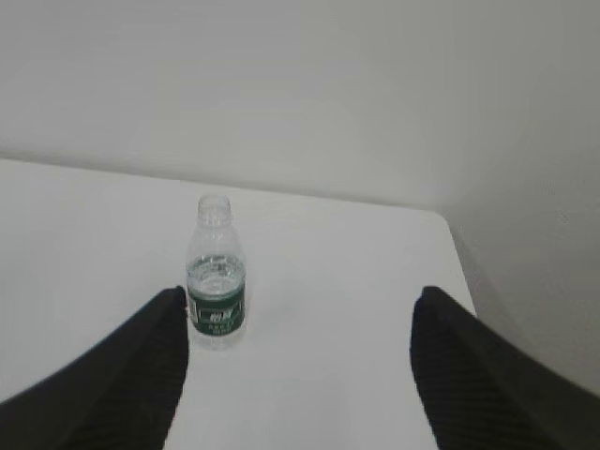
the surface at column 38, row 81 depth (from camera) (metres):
0.674
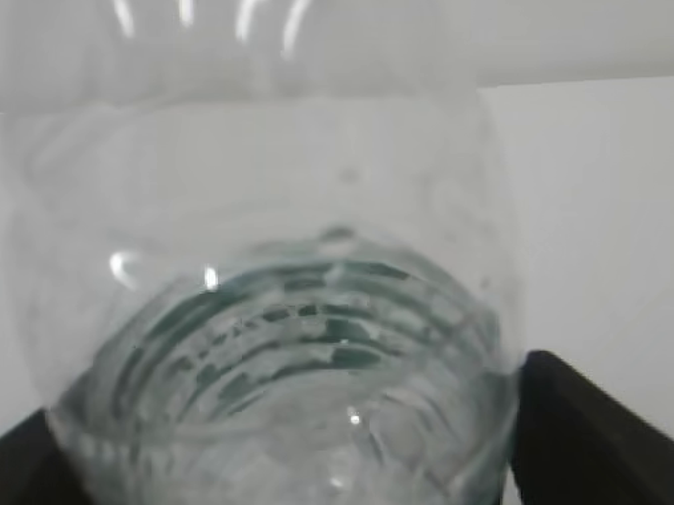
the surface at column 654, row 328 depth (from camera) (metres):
0.199
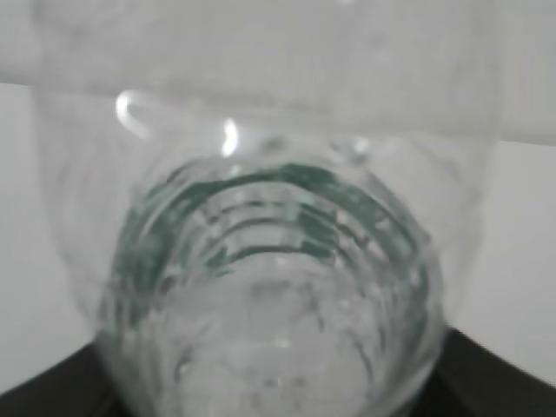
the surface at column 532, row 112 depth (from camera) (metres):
0.393
